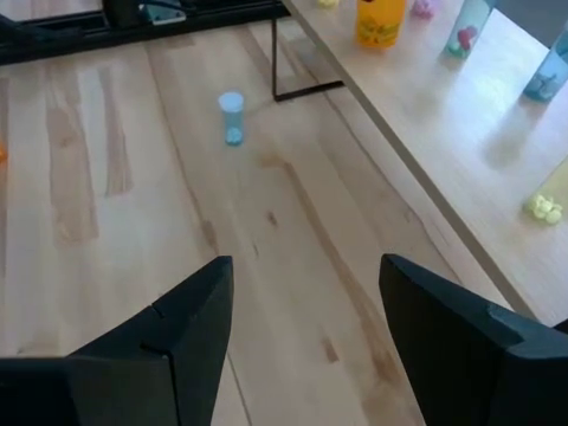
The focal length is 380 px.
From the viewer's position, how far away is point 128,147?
0.453 metres

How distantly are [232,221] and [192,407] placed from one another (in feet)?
1.095

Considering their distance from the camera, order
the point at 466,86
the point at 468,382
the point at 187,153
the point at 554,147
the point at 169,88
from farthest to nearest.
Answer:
the point at 169,88, the point at 187,153, the point at 466,86, the point at 554,147, the point at 468,382

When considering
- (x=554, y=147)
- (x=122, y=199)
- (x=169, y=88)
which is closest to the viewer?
(x=554, y=147)

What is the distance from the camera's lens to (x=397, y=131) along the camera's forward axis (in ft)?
0.918

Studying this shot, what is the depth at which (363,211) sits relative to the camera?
41.7 centimetres

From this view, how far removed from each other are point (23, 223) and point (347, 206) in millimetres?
338

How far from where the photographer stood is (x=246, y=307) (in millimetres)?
350

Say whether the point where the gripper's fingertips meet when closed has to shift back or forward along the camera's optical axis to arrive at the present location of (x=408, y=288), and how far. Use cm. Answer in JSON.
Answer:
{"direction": "back", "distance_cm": 2.2}

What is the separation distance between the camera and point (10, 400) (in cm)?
3.4

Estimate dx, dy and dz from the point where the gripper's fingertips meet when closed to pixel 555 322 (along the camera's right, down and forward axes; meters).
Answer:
(0.133, 0.039, 0.092)

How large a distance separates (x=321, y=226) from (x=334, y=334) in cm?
11.2

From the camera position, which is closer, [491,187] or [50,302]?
[491,187]

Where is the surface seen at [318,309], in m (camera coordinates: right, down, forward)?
(0.032, 0.088, 0.352)

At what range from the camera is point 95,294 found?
349mm

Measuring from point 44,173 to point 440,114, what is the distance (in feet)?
1.347

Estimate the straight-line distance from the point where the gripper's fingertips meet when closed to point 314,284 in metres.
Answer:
0.262

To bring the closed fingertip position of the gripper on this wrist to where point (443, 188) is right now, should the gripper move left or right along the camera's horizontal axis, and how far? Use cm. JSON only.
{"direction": "right", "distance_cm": 9.4}

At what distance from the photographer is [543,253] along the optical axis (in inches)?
8.88

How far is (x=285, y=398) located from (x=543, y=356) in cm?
28.5

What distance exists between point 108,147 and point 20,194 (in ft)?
0.344

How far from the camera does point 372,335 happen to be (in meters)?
0.341

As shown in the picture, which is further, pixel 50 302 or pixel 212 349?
pixel 50 302

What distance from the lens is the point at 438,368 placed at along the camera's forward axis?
0.254 feet

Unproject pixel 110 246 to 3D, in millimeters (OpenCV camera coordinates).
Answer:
(-172, 33, 378)

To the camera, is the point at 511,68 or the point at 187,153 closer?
the point at 511,68

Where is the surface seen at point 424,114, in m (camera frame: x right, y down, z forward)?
(0.106, -0.075, 0.292)
